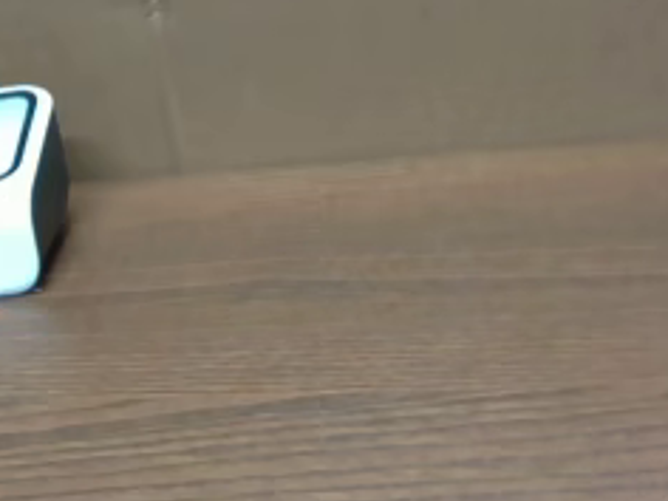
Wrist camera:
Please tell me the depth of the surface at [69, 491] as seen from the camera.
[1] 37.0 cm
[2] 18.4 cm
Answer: [1]
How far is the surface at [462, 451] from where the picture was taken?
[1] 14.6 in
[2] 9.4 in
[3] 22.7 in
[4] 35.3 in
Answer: [1]
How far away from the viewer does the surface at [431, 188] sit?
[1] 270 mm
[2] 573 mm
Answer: [2]
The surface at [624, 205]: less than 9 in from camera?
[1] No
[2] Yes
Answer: [1]
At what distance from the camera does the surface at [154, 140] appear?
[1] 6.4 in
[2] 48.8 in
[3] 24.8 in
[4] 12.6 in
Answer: [3]
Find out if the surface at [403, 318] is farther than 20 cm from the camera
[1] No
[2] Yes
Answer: [2]
